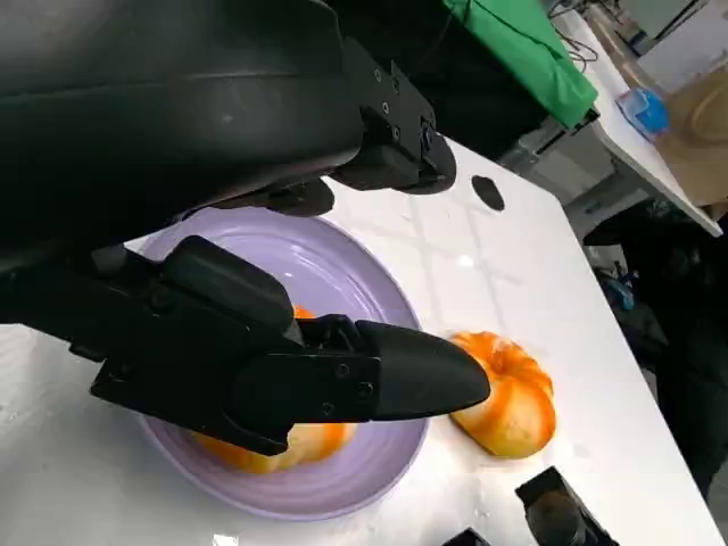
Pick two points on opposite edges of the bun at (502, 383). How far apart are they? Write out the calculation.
True size ≈ 9.7 cm
Edges: (502, 458), (503, 338)
Size in pixels = √((503 - 502)² + (458 - 338)²) = 120 px
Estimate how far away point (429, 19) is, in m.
0.683
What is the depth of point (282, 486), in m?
0.228
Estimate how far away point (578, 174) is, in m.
2.092
